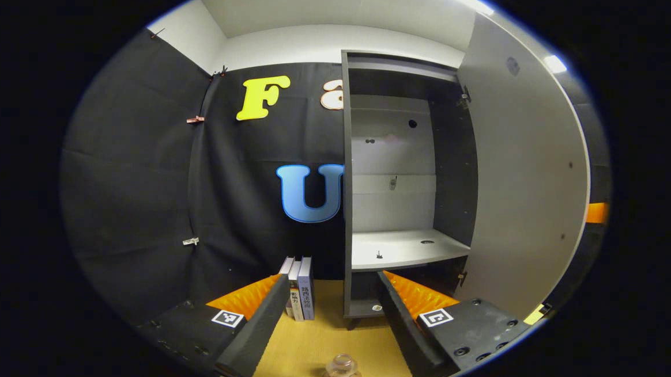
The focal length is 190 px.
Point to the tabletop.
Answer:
(321, 347)

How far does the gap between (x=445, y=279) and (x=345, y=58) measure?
33.29 inches

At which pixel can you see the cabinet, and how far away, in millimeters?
(347, 180), 382 millimeters

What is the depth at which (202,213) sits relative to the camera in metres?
0.784

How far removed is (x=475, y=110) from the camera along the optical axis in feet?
1.151

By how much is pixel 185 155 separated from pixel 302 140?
2.070 feet

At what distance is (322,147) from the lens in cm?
83.6

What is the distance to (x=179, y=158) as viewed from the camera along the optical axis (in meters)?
0.661

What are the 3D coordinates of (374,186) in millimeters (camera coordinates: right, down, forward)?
(144, -7, 659)

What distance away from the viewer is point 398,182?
658mm

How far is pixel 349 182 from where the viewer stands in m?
0.382

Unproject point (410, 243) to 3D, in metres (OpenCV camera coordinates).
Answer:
(0.237, 0.195, 0.523)

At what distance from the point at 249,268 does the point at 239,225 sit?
0.286 m

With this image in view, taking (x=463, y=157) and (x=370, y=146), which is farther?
(x=370, y=146)

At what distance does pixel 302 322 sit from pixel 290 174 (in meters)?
0.715

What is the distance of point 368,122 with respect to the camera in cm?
66.0

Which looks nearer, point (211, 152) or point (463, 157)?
point (463, 157)

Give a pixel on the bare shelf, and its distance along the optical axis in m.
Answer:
[402,249], 0.477 m

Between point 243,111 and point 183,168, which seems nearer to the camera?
point 183,168

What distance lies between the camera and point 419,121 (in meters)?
0.657
